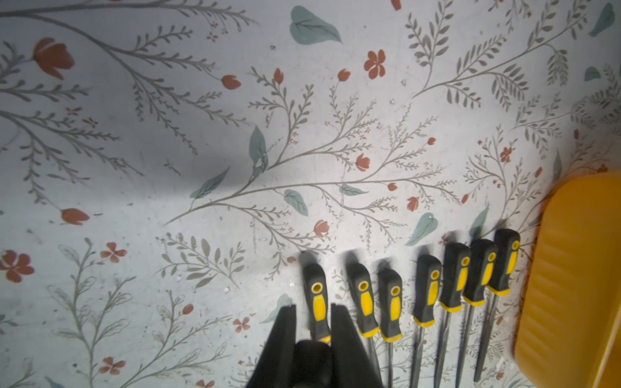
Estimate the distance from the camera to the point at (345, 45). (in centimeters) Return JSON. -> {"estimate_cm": 13.3}
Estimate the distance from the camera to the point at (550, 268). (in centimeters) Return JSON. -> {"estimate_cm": 20.1}
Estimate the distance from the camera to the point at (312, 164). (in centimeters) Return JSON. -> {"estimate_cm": 14.3}
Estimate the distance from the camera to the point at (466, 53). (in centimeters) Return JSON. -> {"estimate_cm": 15.4}
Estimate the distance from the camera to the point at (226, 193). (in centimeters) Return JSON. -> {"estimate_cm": 13.4}
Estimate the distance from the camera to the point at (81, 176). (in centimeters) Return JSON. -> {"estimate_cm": 11.4}
